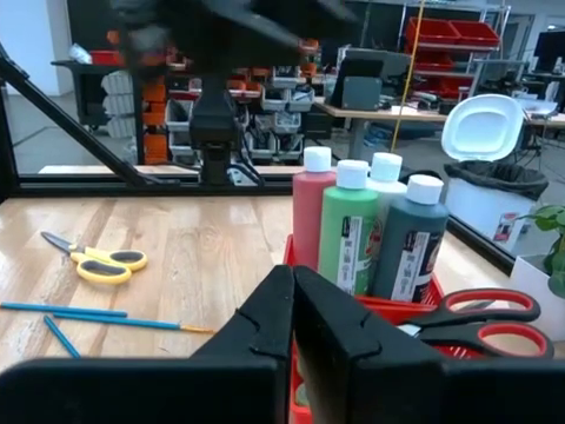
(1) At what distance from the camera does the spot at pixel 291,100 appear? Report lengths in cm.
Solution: 222.4
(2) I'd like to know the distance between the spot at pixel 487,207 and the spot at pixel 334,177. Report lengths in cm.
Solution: 181.2
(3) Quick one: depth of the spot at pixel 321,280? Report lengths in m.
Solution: 0.094
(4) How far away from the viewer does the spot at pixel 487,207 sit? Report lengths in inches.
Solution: 75.8
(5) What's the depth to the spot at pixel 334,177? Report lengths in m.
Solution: 0.378
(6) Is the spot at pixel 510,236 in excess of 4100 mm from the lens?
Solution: no
